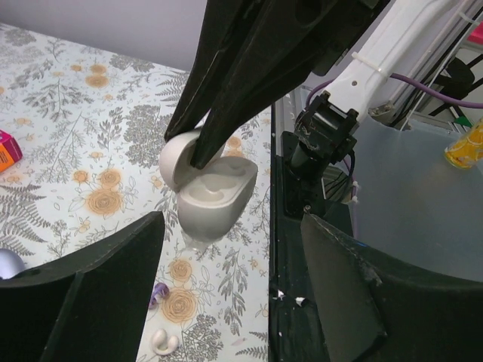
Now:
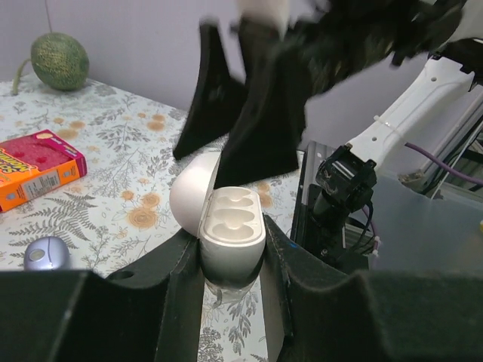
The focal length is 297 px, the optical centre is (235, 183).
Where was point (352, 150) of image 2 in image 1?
[330, 99]
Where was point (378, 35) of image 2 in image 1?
out of view
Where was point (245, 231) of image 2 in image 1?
moved
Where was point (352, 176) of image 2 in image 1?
[335, 129]
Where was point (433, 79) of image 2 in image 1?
[422, 4]
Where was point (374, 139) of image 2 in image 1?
[354, 83]
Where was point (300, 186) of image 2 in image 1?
[272, 135]
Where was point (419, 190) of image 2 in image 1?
[389, 122]
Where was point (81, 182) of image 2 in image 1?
[18, 169]
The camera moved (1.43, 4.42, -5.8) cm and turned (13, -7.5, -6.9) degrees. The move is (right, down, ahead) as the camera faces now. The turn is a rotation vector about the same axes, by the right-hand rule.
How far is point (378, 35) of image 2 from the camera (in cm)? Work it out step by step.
Match in image 1: out of view, so can't triangulate
Depth ≈ 23.9 cm
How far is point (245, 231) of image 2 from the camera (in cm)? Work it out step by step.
Match in image 1: it moved, so can't triangulate
Depth ≈ 10.6 cm
